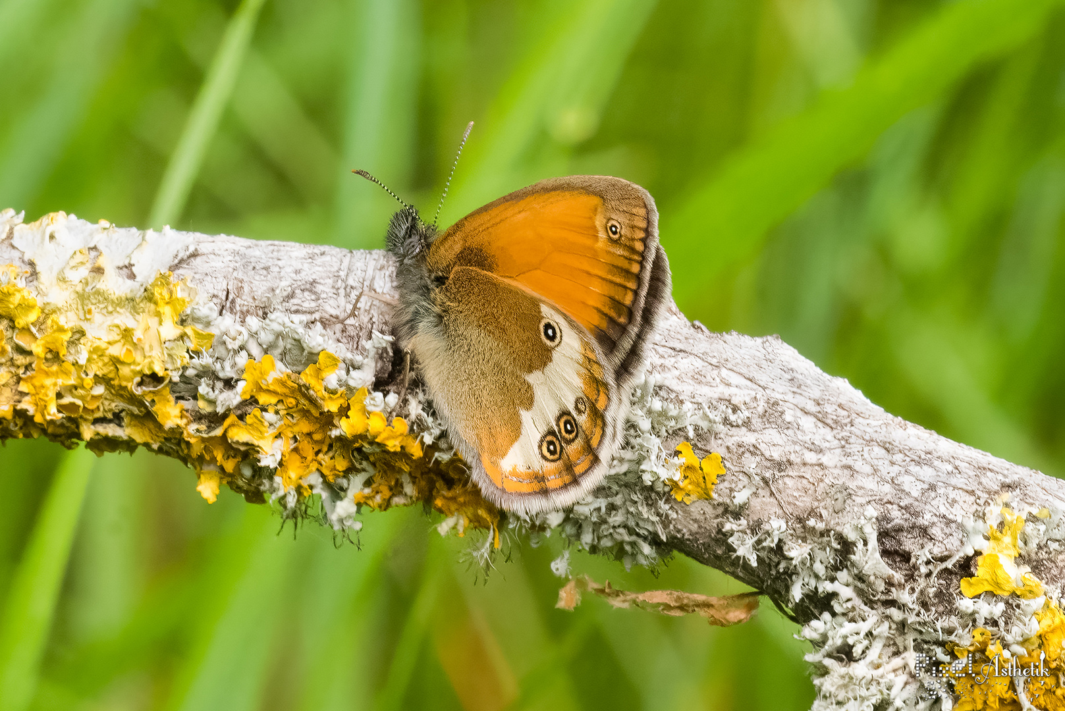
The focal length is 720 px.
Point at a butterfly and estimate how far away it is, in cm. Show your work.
Pixel: (533, 330)
Edges: (514, 509), (550, 180)
Apparent size = sqrt((550 - 514)**2 + (509 - 180)**2) = 331 px
Actual size ~ 2.5 cm
Depth = focal length * actual size / apparent size = 720 * 2.5 / 331 = 5.4 cm
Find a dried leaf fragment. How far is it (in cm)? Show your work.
Pixel: (664, 602)
Edges: (559, 590), (755, 609)
Apparent size = sqrt((755 - 559)**2 + (609 - 590)**2) = 197 px
Actual size ~ 1.4 cm
Depth = focal length * actual size / apparent size = 720 * 1.4 / 197 = 5.1 cm
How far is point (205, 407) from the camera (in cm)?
5.0
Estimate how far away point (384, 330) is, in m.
0.054
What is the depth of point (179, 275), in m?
0.052
